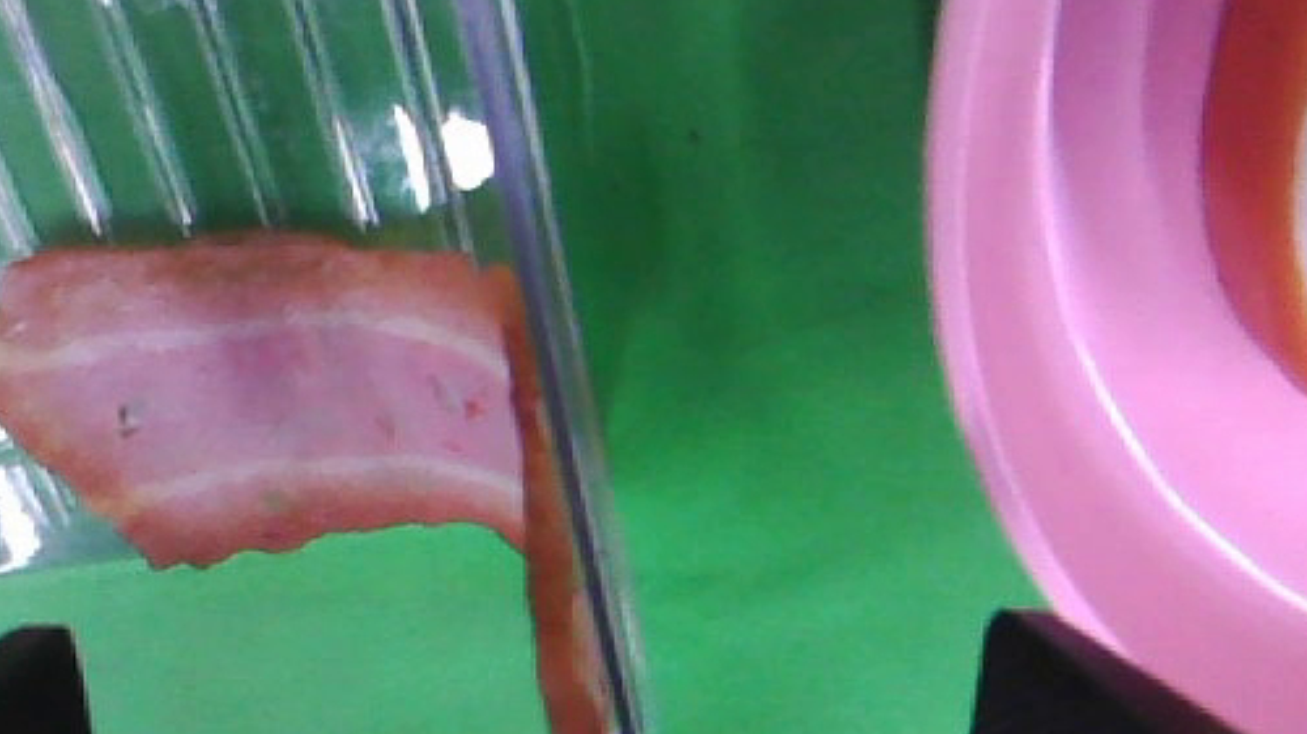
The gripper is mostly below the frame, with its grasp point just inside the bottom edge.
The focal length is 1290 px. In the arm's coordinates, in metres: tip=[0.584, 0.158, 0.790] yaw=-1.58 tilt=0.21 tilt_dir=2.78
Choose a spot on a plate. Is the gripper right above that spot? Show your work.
Plate: pixel (1177, 494)
Spot straight below the gripper: (552, 382)
Error right in the image ~ 0.078 m
Error up in the image ~ -0.005 m
Image right, in the arm's axes = (cos(yaw), sin(yaw)) = (cos(-1.58), sin(-1.58)) = (-0.009, -1.000)
Image up, in the arm's axes = (-sin(yaw), cos(yaw)) = (1.000, -0.009)
Move = error right * image right + error up * image up = 0.078 * (-0.009, -1.000) + (-0.005) * (1.000, -0.009) = (-0.006, -0.078) m
Goal = tip + move = (0.584, 0.158) + (-0.006, -0.078) = (0.578, 0.080) m
Distance to move = sqrt((-0.006)**2 + (-0.078)**2) = 0.078 m
Lined up (within 0.02 m)? 0.078 >= 0.02, so no
